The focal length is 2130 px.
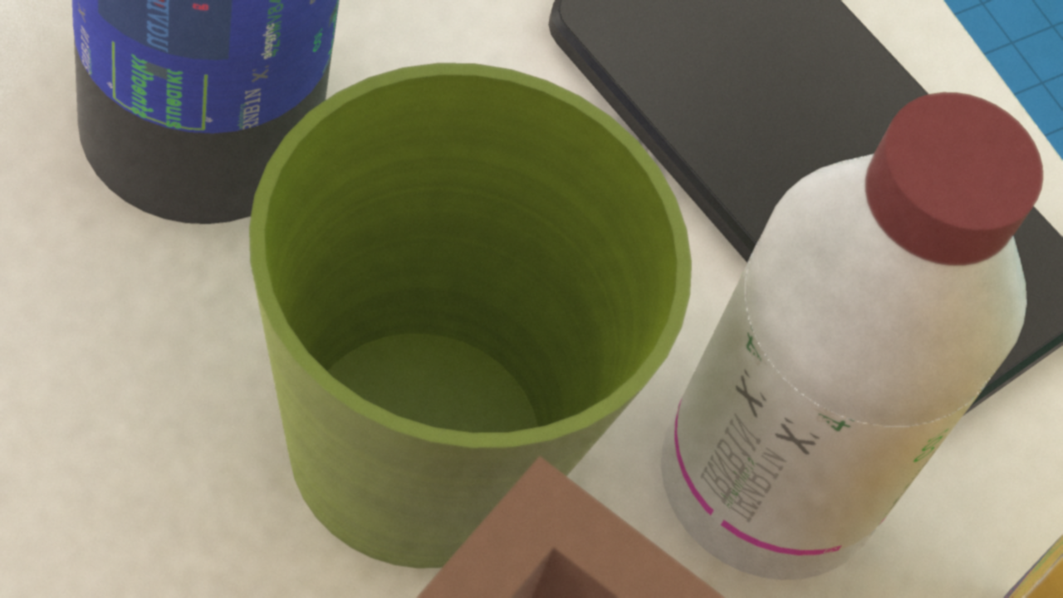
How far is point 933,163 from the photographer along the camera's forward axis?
1.274 feet

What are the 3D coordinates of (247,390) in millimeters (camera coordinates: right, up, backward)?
(-66, -21, -496)

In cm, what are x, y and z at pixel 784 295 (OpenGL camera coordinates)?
(4.9, 0.1, -41.6)

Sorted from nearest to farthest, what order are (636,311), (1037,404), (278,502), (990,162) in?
(990,162) < (636,311) < (278,502) < (1037,404)

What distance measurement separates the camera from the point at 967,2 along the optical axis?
4.992 feet

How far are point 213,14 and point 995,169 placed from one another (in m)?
0.164

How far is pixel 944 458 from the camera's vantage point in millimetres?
517

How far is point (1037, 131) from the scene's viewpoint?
571mm

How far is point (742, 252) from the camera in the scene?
0.534m

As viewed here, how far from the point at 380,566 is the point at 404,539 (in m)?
0.023

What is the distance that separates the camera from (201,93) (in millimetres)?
468

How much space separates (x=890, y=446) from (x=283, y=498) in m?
0.140

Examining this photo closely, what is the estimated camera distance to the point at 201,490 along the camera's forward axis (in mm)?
482

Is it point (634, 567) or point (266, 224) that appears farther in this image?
point (266, 224)

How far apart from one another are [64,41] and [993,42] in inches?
42.30

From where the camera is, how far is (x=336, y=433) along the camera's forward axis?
41.6cm
